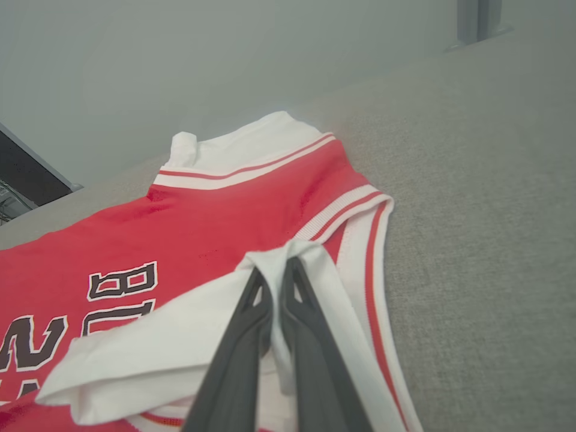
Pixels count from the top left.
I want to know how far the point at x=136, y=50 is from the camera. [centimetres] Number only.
55.9
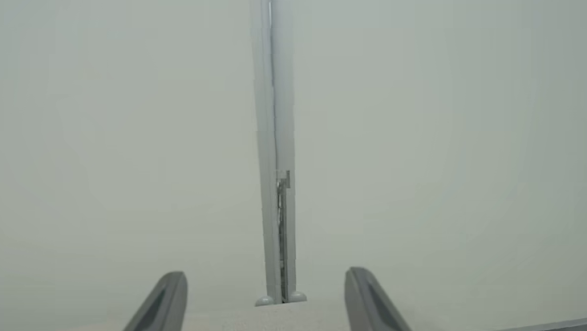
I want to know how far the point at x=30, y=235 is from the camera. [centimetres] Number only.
69.9
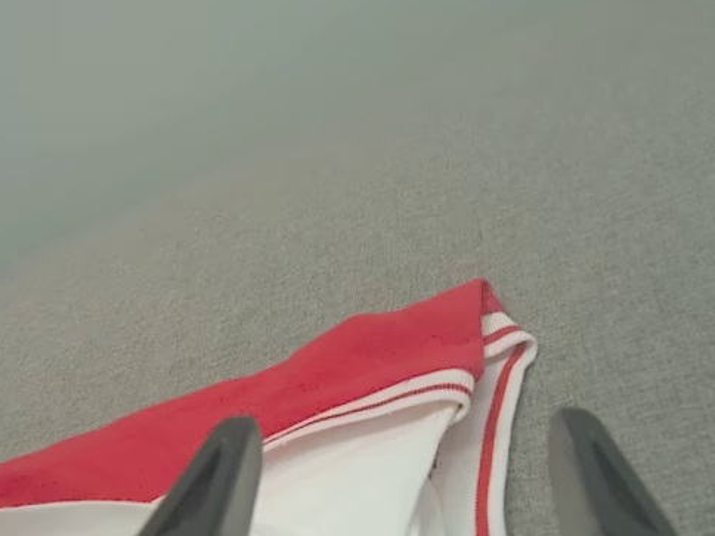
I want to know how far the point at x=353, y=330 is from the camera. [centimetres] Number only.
23.5
